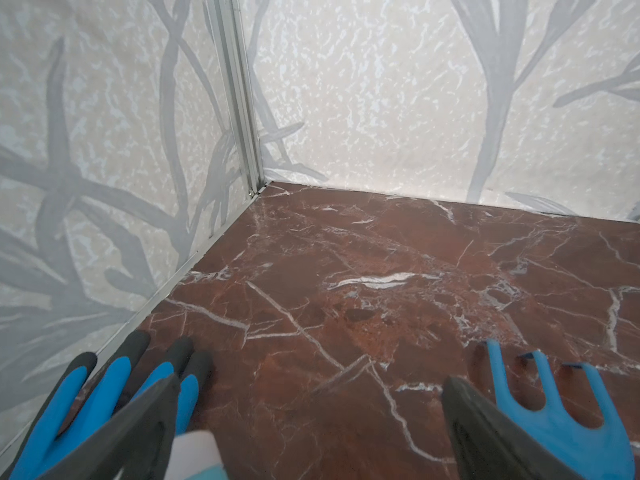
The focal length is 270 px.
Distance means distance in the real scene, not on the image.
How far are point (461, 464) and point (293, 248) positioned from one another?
275mm

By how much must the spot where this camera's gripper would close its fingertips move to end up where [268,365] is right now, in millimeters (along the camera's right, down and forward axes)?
(-40, 50, 132)

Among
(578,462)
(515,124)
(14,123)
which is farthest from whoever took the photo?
(515,124)

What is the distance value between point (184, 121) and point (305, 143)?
197mm

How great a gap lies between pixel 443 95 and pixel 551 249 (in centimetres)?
23.0

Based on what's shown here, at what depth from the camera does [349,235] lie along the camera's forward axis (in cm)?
36.3

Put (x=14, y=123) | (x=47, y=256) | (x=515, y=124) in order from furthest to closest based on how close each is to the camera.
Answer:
1. (x=515, y=124)
2. (x=47, y=256)
3. (x=14, y=123)

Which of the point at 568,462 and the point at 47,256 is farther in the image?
the point at 47,256

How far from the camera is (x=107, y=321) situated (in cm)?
29.5

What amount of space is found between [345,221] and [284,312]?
16.6 centimetres

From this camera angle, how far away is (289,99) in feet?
1.444

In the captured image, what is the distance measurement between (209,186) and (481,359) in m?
0.410

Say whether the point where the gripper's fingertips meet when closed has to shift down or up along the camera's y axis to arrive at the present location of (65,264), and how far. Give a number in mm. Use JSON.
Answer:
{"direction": "up", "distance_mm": 28}

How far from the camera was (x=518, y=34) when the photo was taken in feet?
1.084

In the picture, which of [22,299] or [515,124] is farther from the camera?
[515,124]

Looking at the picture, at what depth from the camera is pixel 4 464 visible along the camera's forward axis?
0.214 meters

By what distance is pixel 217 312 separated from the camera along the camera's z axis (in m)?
0.269

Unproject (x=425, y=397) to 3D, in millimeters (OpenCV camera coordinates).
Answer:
(79, 111, 207)

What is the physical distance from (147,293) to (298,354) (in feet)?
0.772

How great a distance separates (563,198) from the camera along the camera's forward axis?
412 mm

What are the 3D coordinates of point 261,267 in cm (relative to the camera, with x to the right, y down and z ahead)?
(-7.0, 3.1, 31.7)

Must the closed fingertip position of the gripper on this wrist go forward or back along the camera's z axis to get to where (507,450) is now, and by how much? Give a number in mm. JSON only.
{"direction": "back", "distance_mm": 29}

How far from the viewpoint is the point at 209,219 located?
0.441m

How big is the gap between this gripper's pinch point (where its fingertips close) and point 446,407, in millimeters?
48

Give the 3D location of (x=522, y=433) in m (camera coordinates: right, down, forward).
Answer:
(0.050, 0.045, 0.069)

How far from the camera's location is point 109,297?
295mm

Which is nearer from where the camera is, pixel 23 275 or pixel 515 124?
pixel 23 275
